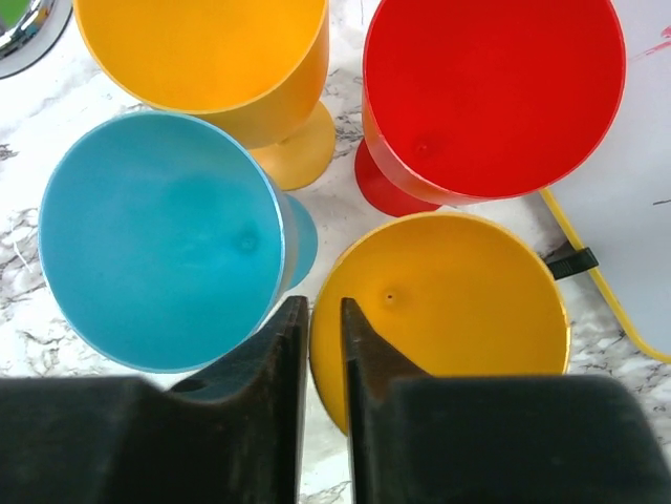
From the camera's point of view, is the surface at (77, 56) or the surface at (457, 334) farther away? the surface at (77, 56)
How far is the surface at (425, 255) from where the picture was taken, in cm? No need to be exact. about 17 cm
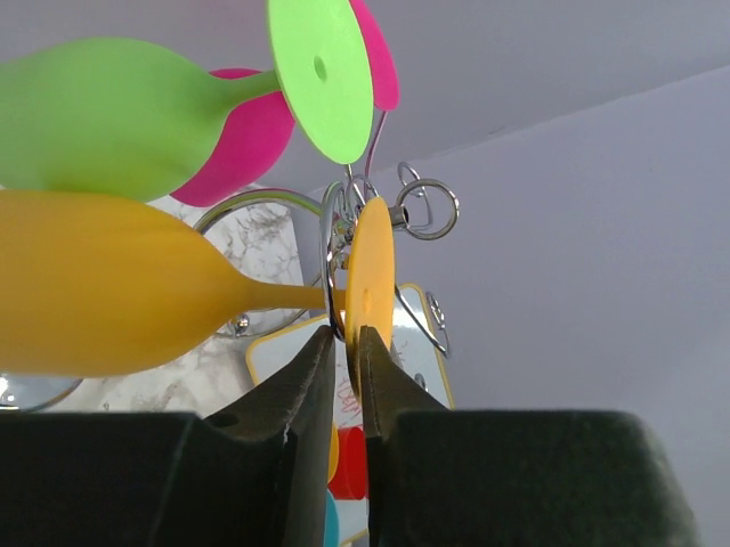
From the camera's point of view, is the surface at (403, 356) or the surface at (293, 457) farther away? the surface at (403, 356)
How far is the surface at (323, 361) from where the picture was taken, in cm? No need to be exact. about 11 cm
